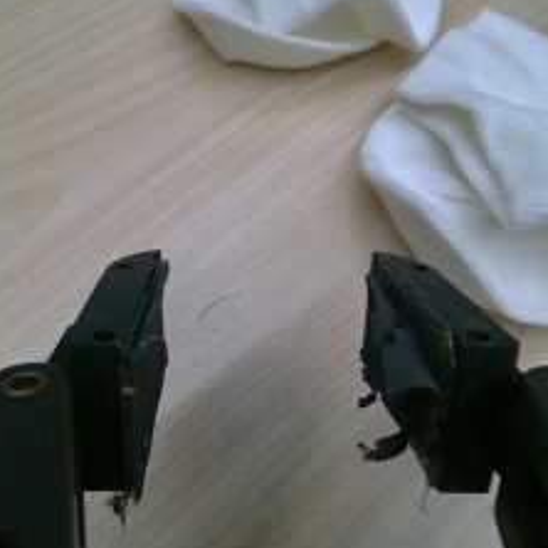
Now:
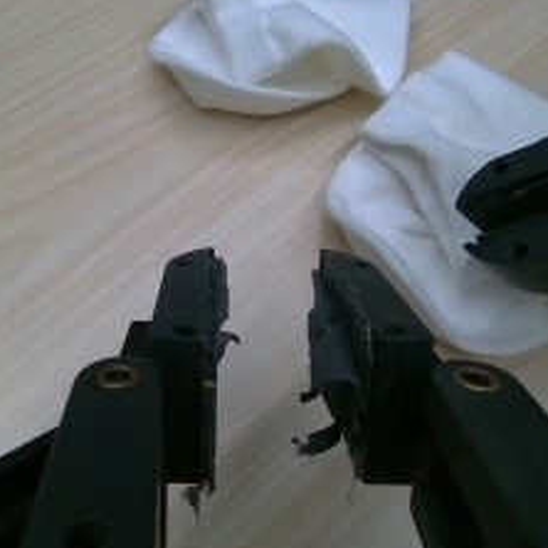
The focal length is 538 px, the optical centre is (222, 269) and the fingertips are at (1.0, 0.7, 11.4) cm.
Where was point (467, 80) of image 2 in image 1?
[507, 38]
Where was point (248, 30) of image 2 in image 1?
out of view
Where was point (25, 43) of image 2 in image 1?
out of view
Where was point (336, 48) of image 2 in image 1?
out of view
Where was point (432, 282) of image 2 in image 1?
[478, 247]
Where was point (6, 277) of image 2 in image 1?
[24, 228]
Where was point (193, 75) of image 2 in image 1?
[219, 23]
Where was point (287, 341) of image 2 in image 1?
[322, 296]
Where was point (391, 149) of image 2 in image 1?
[429, 109]
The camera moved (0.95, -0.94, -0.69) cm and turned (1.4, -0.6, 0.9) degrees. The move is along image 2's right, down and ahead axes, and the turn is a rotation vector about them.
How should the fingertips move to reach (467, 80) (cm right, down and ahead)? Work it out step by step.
In image 1: (507, 38)
Lens distortion: small
With the camera's turn undone = (507, 38) rotated by (-1.4, 0.6, -0.9) degrees = (508, 48)
Disparity in x = 508 - 467 = 41 px
Pixels from centre = 508 - 222 = 286 px
Depth = (focal length * move right - pixels from centre * move ahead) / disparity = (538 * 0.95 - 286 * (-0.69)) / 41 = (511.1 - (-197.34)) / 41 = 708.44 / 41 = 17.3 cm
Right of the camera = (x - centre x) * depth / focal length = (467 - 222) * 17.3 / 538 = 7.9 cm
Down from the camera = (y - centre y) * depth / focal length = (80 - 269) * 17.3 / 538 = -6.1 cm
From the fingertips = (right, down, depth) - fingertips = (7.9, -6.1, 17.3) - (1.0, 0.7, 11.4) = (6.9, -6.8, 5.9) cm
Between the fingers? no
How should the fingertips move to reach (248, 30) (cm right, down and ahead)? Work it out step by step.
In image 1: out of view, so can't triangulate
Estimated depth ~ 18.2 cm
Right of the camera = (x - centre x) * depth / focal length = (248 - 222) * 18.2 / 538 = 0.9 cm
Down from the camera = (y - centre y) * depth / focal length = (30 - 269) * 18.2 / 538 = -8.1 cm
From the fingertips = (right, down, depth) - fingertips = (0.9, -8.1, 18.2) - (1.0, 0.7, 11.4) = (-0.1, -8.8, 6.8) cm
Between the fingers? no
